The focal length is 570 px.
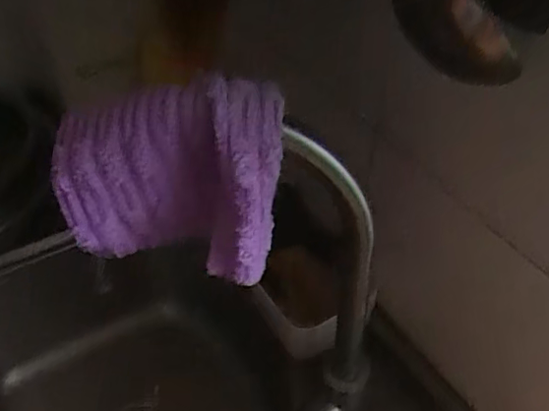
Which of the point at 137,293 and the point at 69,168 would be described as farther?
the point at 137,293

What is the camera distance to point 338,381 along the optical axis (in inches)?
20.52

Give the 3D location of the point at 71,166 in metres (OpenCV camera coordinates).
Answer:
(-0.127, -0.024, 0.360)

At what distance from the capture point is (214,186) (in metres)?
0.384

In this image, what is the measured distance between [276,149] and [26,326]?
770 millimetres

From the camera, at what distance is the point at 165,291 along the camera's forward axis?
95.5 centimetres

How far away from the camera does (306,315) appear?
61.4 centimetres

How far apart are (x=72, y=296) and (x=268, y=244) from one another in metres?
0.671

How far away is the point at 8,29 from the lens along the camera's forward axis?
2.481 feet

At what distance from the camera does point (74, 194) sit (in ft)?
1.187

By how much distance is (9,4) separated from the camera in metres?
0.708

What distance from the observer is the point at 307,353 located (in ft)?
1.849

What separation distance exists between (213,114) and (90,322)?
741 mm

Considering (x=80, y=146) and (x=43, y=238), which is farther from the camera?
(x=43, y=238)

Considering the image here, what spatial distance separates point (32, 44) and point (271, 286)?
45.6cm

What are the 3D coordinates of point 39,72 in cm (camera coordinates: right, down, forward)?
(-32.5, -18.5, 79.5)

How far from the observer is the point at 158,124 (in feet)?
1.120

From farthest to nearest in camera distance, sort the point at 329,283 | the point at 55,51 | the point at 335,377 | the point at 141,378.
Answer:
1. the point at 141,378
2. the point at 55,51
3. the point at 329,283
4. the point at 335,377

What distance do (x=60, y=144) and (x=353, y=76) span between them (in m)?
0.215

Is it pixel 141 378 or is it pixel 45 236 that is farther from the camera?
pixel 141 378

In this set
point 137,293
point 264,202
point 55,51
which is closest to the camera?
point 264,202

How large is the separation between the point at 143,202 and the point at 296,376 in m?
0.519

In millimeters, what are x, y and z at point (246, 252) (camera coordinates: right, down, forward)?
(-17, 29, 357)
